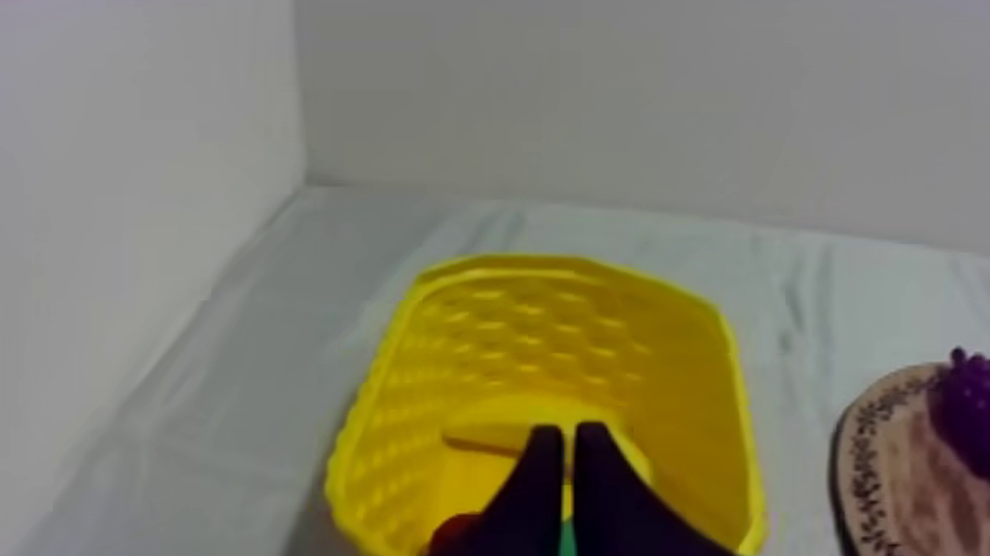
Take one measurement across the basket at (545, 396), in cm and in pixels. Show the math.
Physical span ≈ 20.9 cm
Edges: (343, 419), (747, 398)
Apparent span = √((747 - 343)² + (419 - 398)²) = 405 px
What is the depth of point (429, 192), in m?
0.749
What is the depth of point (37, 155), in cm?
30.9
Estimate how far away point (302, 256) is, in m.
0.616
